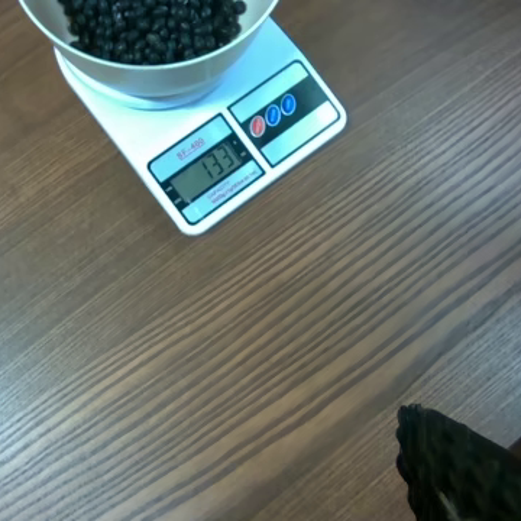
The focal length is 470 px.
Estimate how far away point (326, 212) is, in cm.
34.9
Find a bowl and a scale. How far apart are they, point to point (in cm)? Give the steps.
Bowl: at (168, 80), depth ≈ 27.4 cm
Scale: at (210, 143), depth ≈ 33.5 cm
Difference across the image ≈ 3.5 cm
Depth difference = 33.5 − 27.4 = 6.1 cm
Distance = √(difference across the image² + depth difference²) = √(3.5² + 6.1²) = 7.0 cm
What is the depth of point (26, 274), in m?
0.340
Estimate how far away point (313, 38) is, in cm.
37.3
